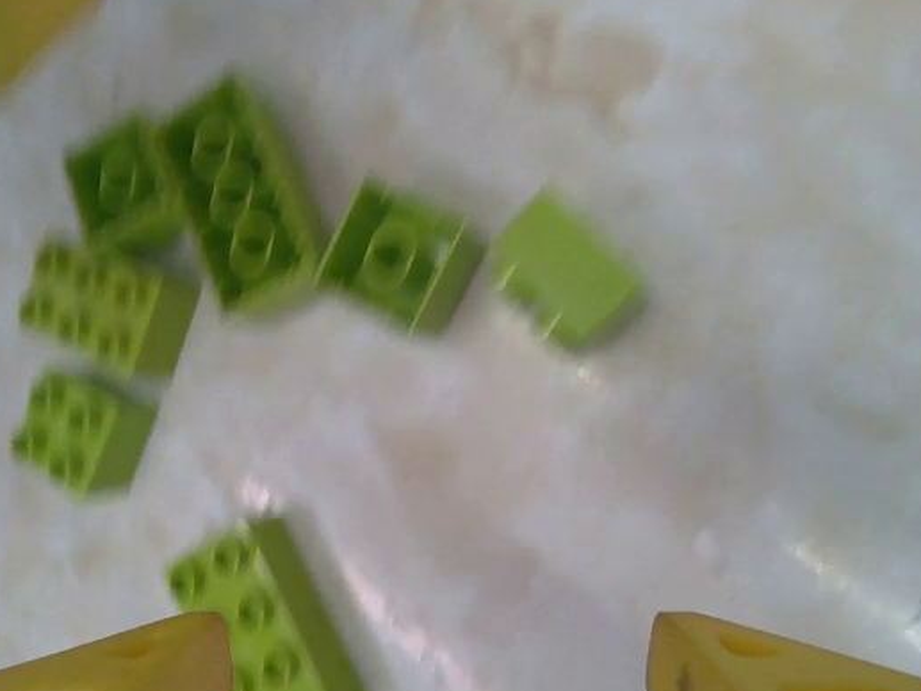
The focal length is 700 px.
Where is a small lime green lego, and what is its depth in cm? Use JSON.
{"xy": [84, 433], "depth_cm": 20.9}
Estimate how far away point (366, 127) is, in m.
0.207
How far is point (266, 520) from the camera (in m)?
0.204
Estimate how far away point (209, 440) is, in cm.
21.9
